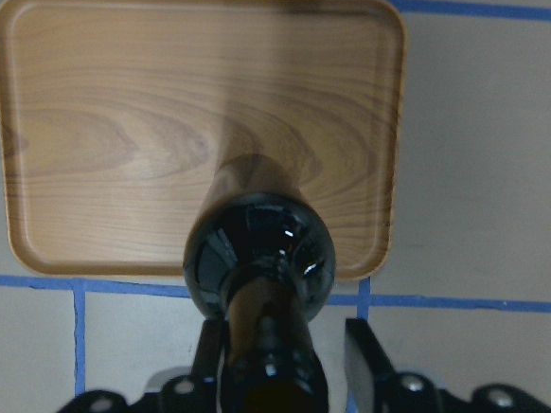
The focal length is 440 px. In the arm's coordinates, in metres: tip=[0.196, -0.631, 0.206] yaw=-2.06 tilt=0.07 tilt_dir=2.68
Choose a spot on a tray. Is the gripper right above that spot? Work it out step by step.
Tray: pixel (131, 91)
Spot straight below the gripper: (265, 214)
Gap right in the picture ≈ -0.103 m
Gap up in the picture ≈ 0.100 m
Picture right, in the arm's axes = (cos(yaw), sin(yaw)) = (cos(-2.06), sin(-2.06)) = (-0.470, -0.883)
Picture up, in the arm's axes = (-sin(yaw), cos(yaw)) = (0.883, -0.470)
Move = gap right × picture right + gap up × picture up = -0.103 × (-0.470, -0.883) + 0.100 × (0.883, -0.470) = (0.137, 0.044) m
New position = tip + move = (0.196, -0.631) + (0.137, 0.044) = (0.333, -0.587) m
Distance to move = √(0.137² + 0.044²) = 0.144 m
Lined up (within 0.02 m)? 0.144 ≥ 0.02, so no
